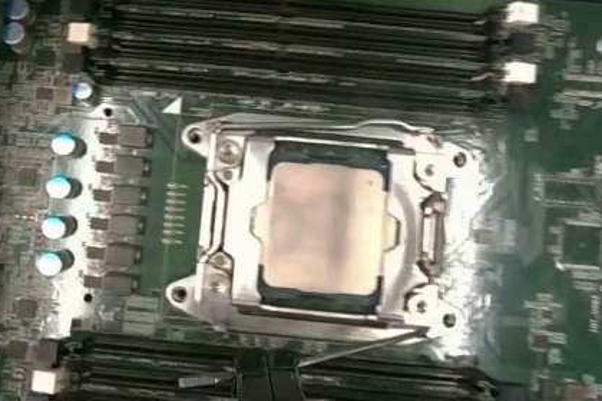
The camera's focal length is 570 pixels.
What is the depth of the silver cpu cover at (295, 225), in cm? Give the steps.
Real size ≈ 8.4 cm
Endpoints: (202, 217), (445, 238)
Size in the image = √((445 - 202)² + (238 - 217)²) = 244 px
Distance from the camera = focal length × real size / size in the image = 570 × 8.4 / 244 = 19.6 cm
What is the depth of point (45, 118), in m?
0.205
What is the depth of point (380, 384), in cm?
19.4
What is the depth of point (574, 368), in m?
0.195
